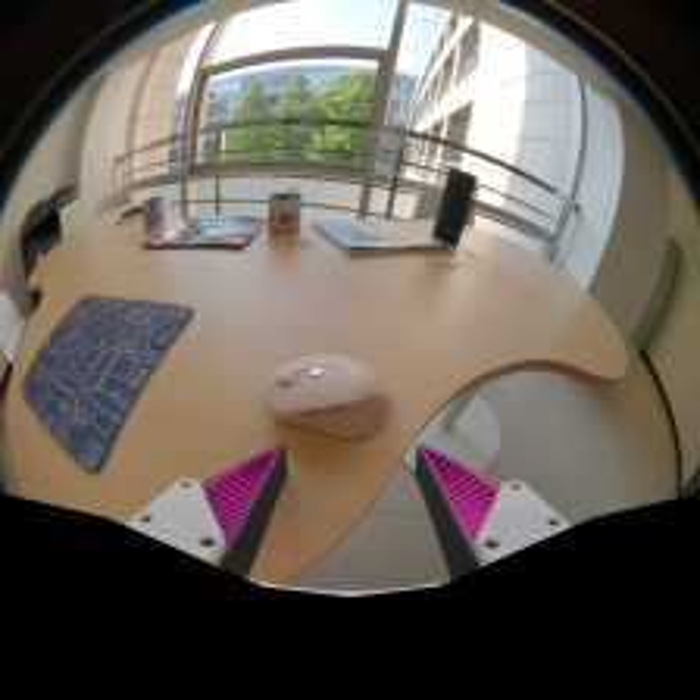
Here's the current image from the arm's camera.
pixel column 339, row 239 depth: 528 millimetres
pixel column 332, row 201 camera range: 1769 millimetres
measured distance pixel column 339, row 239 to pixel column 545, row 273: 708 millimetres
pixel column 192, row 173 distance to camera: 1672 millimetres
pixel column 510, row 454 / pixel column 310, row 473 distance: 1295 millimetres
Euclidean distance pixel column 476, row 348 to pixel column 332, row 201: 1803 millimetres
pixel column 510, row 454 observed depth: 1103 millimetres
